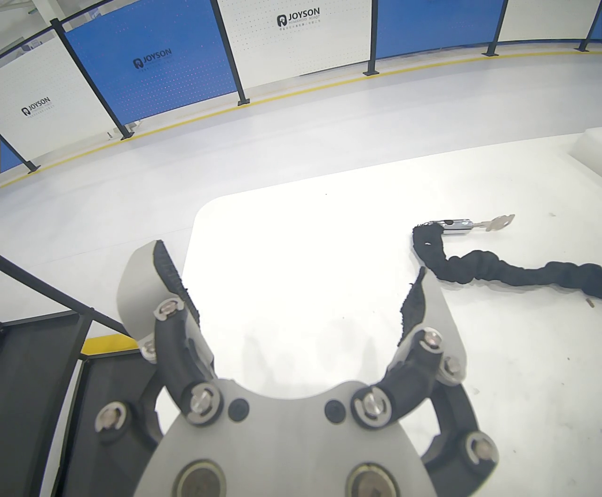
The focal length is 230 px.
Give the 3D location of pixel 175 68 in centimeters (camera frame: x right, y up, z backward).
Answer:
(-114.1, 187.6, -217.2)

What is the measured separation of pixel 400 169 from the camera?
15.14 inches

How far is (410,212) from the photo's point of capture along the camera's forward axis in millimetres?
323

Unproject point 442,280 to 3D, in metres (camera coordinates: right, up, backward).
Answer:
(0.178, -0.032, -0.252)

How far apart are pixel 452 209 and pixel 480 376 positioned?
0.729 feet

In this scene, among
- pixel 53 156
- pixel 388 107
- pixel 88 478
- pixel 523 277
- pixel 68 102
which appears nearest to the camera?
pixel 523 277

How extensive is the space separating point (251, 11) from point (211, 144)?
1.227 m

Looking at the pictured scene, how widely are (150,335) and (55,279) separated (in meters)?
1.882

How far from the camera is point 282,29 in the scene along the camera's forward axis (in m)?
1.973

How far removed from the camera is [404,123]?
1652 mm

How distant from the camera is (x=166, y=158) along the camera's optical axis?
2050 mm

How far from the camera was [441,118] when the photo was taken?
1610 millimetres

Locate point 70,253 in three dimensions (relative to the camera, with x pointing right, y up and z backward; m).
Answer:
(-1.484, -0.008, -1.456)

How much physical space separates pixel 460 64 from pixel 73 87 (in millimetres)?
4270

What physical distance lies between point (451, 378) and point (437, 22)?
3.424 meters

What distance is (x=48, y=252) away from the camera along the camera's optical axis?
1519 mm

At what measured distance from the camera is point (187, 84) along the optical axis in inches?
90.20

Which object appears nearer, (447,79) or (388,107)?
(388,107)

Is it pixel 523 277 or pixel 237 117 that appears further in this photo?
pixel 237 117

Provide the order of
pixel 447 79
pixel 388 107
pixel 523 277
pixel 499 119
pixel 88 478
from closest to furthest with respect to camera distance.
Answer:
pixel 523 277 → pixel 88 478 → pixel 499 119 → pixel 388 107 → pixel 447 79

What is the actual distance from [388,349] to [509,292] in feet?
0.497

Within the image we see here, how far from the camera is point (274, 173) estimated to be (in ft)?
5.148
